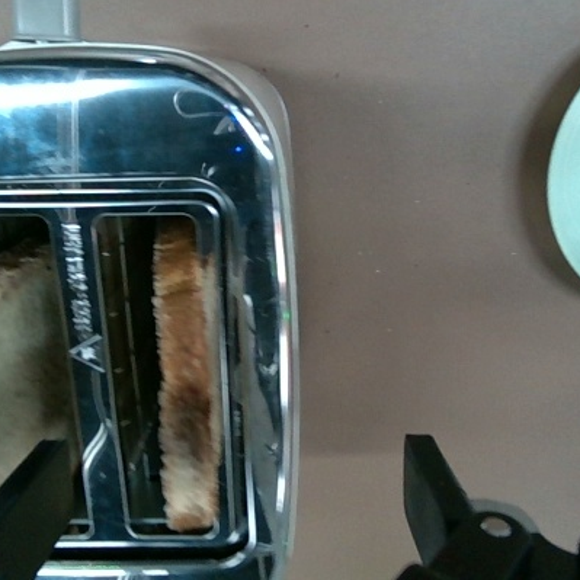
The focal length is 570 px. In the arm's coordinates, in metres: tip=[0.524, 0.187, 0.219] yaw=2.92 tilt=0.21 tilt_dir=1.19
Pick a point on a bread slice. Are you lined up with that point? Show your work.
Bread slice: at (182, 278)
Going straight down, the gripper lands at: (253, 364)
Offset right in the image: about -0.024 m
Offset up in the image: about 0.037 m
Image right, in the arm's axes = (cos(yaw), sin(yaw)) = (cos(2.92), sin(2.92)) = (-0.976, 0.220)
Image up, in the arm's axes = (-sin(yaw), cos(yaw)) = (-0.220, -0.976)
Move = offset right * image right + offset up * image up = -0.024 * (-0.976, 0.220) + 0.037 * (-0.220, -0.976) = (0.015, -0.041) m
New position = tip + move = (0.524, 0.187) + (0.015, -0.041) = (0.539, 0.146) m
Distance to move = sqrt(0.015^2 + (-0.041)^2) = 0.044 m
Lined up (within 0.02 m)? 0.044 >= 0.02, so no
